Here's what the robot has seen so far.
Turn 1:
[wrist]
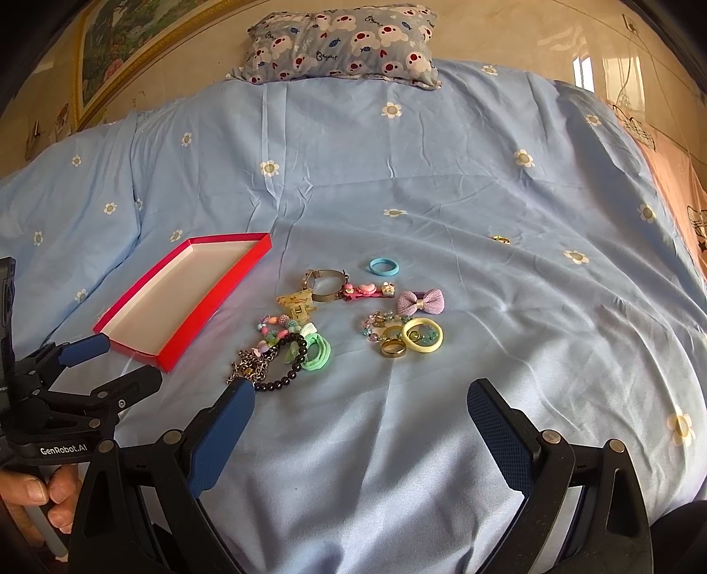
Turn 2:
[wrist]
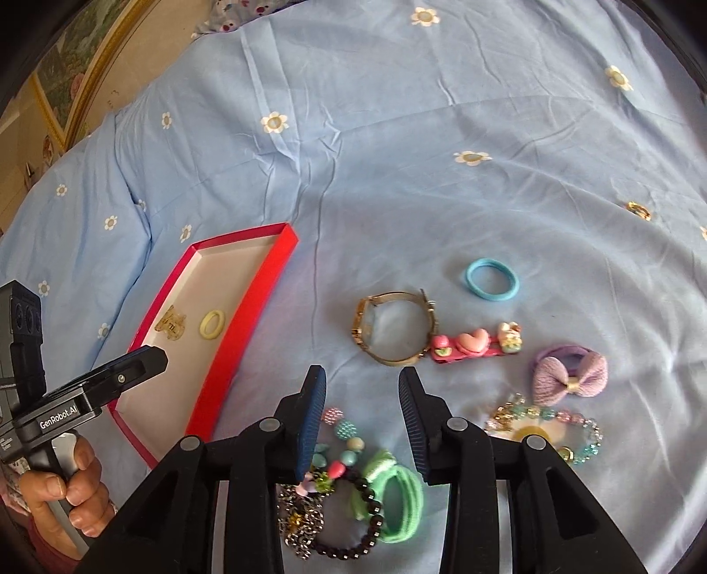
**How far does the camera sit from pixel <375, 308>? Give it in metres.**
0.213

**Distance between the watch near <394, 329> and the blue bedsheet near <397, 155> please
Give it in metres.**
0.264

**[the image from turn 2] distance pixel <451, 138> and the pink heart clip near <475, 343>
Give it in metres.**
0.299

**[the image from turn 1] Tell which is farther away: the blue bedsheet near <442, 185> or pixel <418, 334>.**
blue bedsheet near <442, 185>

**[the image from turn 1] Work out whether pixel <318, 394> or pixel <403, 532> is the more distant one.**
pixel <318, 394>

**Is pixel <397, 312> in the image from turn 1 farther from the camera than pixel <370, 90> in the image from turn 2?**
no

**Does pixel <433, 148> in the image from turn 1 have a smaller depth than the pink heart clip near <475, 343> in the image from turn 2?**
no

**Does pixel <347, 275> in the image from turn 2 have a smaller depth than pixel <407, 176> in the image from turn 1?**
yes

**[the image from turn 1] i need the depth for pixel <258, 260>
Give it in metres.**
0.411

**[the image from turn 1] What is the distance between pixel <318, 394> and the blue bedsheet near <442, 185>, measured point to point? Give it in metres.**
0.484

